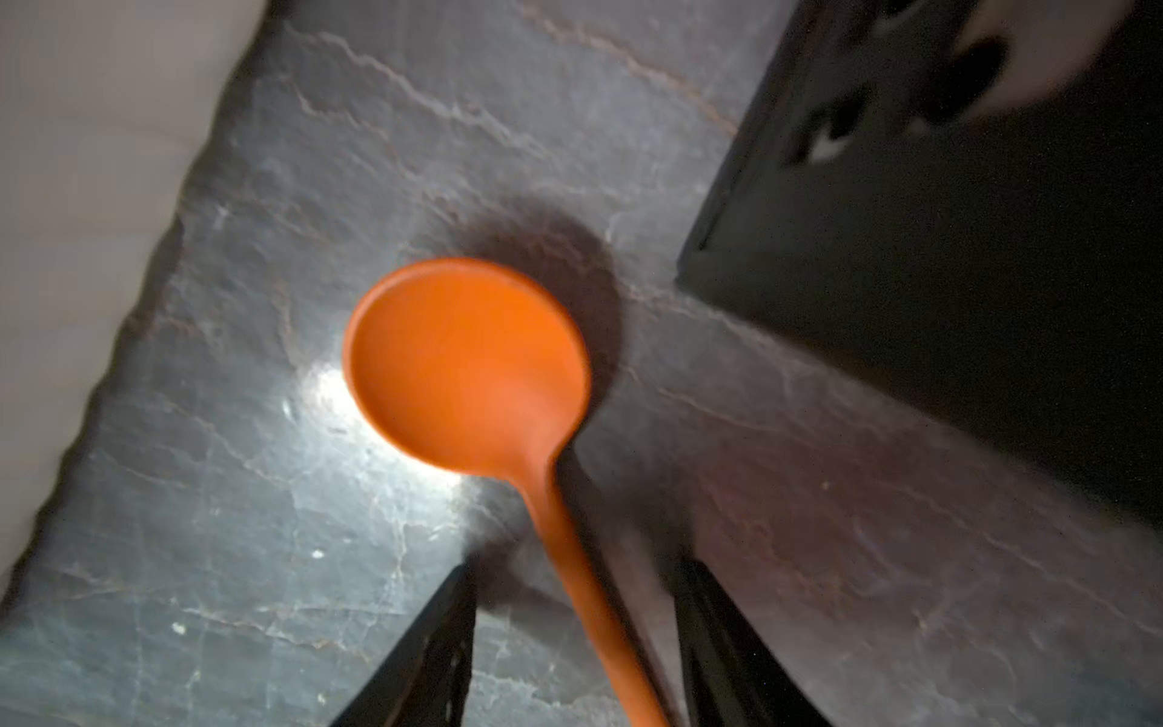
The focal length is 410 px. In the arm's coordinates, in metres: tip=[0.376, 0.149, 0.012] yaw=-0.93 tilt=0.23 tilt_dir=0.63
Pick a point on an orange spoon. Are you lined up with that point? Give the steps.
Orange spoon: pixel (466, 361)
Where the gripper would land: (577, 591)
Error right in the image ≈ -0.021 m
Error up in the image ≈ 0.052 m
Image right, in the arm's axes = (cos(yaw), sin(yaw)) = (cos(-0.93), sin(-0.93)) = (0.598, -0.802)
Image up, in the arm's axes = (-sin(yaw), cos(yaw)) = (0.802, 0.598)
Move = error right × image right + error up × image up = -0.021 × (0.598, -0.802) + 0.052 × (0.802, 0.598) = (0.029, 0.048) m
New position = tip + move = (0.376, 0.149) + (0.029, 0.048) = (0.405, 0.197) m
Length of the move = √(0.029² + 0.048²) = 0.056 m
Lined up (within 0.02 m)? 0.056 ≥ 0.02, so no
